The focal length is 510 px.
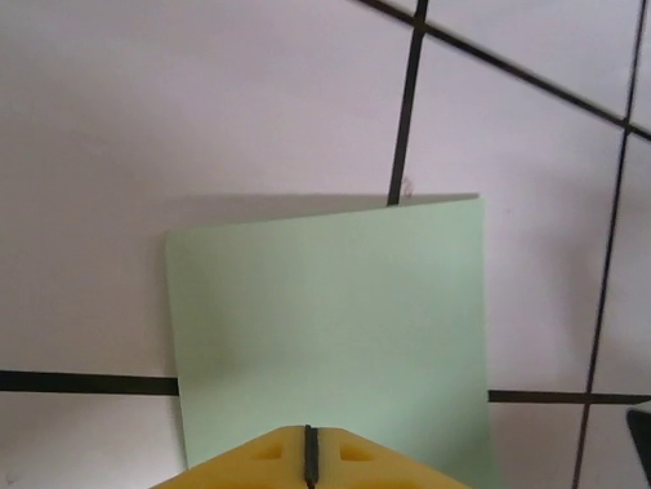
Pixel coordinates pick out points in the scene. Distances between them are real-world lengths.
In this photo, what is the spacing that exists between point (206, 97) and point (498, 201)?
0.306 feet

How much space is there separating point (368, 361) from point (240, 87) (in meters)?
0.076

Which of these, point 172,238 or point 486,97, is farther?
point 486,97

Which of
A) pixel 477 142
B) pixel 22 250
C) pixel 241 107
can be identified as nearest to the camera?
pixel 22 250

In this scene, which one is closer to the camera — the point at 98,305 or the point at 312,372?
the point at 98,305

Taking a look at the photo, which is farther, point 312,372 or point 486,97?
point 486,97

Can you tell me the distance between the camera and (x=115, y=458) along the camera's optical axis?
0.337ft

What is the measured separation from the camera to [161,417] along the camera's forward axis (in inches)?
4.23

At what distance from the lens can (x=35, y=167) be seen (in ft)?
0.311

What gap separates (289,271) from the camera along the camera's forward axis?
123 millimetres

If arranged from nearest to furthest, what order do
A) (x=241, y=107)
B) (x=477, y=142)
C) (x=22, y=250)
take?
(x=22, y=250) < (x=241, y=107) < (x=477, y=142)

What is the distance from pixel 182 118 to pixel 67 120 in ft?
0.075

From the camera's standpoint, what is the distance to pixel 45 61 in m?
0.096

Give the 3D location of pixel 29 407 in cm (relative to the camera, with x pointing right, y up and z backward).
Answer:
(-5.7, -3.1, -9.4)

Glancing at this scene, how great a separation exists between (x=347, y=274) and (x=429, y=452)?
0.061 meters

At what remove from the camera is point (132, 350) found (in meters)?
0.104

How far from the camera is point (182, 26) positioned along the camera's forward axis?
0.357 ft

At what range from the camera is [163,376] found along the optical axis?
0.353ft

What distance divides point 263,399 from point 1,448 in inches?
2.14

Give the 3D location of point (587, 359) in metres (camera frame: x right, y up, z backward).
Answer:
(0.094, -0.041, -0.184)

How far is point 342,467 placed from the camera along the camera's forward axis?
0.073m

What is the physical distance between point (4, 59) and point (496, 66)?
12.9 centimetres

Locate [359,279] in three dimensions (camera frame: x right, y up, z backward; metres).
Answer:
(0.009, -0.009, -0.133)
